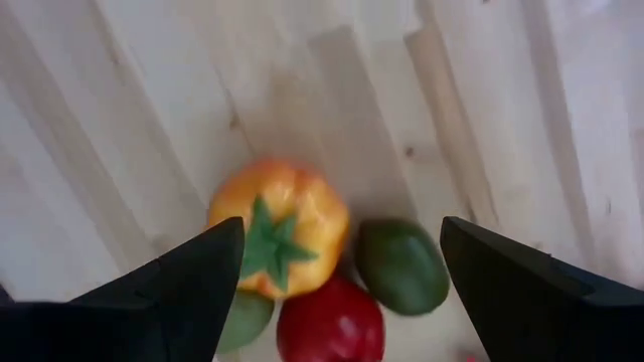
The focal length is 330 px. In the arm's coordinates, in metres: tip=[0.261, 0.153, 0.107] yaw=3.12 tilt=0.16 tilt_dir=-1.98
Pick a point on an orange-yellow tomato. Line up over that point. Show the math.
Orange-yellow tomato: pixel (296, 192)
Going straight down, the gripper lands at: (326, 169)
Error right in the picture ~ -0.020 m
Error up in the picture ~ -0.002 m
Picture right, in the arm's axes = (cos(yaw), sin(yaw)) = (cos(3.12), sin(3.12)) = (-1.000, 0.022)
Picture up, in the arm's axes = (-sin(yaw), cos(yaw)) = (-0.022, -1.000)
Move = error right * picture right + error up * picture up = -0.020 * (-1.000, 0.022) + (-0.002) * (-0.022, -1.000) = (0.020, 0.002) m
Target = tip + move = (0.261, 0.153) + (0.020, 0.002) = (0.281, 0.155) m
Length of the move = sqrt(0.020**2 + 0.002**2) = 0.02010 m
Already lined up (within 0.02 m)? 0.02010 >= 0.02, so no
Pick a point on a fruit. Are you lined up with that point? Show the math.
Fruit: pixel (398, 260)
Going straight down, the gripper lands at: (326, 169)
Error right in the picture ~ 0.042 m
Error up in the picture ~ -0.050 m
Picture right, in the arm's axes = (cos(yaw), sin(yaw)) = (cos(3.12), sin(3.12)) = (-1.000, 0.022)
Picture up, in the arm's axes = (-sin(yaw), cos(yaw)) = (-0.022, -1.000)
Move = error right * picture right + error up * picture up = 0.042 * (-1.000, 0.022) + (-0.050) * (-0.022, -1.000) = (-0.041, 0.051) m
Target = tip + move = (0.261, 0.153) + (-0.041, 0.051) = (0.220, 0.204) m
Length of the move = sqrt((-0.041)**2 + 0.051**2) = 0.065 m
Lined up (within 0.02 m)? 0.065 >= 0.02, so no
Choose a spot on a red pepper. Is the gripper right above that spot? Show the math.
Red pepper: pixel (332, 323)
Going straight down, the gripper lands at: (326, 169)
Error right in the picture ~ 0.000 m
Error up in the picture ~ -0.079 m
Picture right, in the arm's axes = (cos(yaw), sin(yaw)) = (cos(3.12), sin(3.12)) = (-1.000, 0.022)
Picture up, in the arm's axes = (-sin(yaw), cos(yaw)) = (-0.022, -1.000)
Move = error right * picture right + error up * picture up = 0.000 * (-1.000, 0.022) + (-0.079) * (-0.022, -1.000) = (0.002, 0.079) m
Target = tip + move = (0.261, 0.153) + (0.002, 0.079) = (0.263, 0.232) m
Length of the move = sqrt(0.002**2 + 0.079**2) = 0.079 m
Lined up (within 0.02 m)? 0.079 >= 0.02, so no
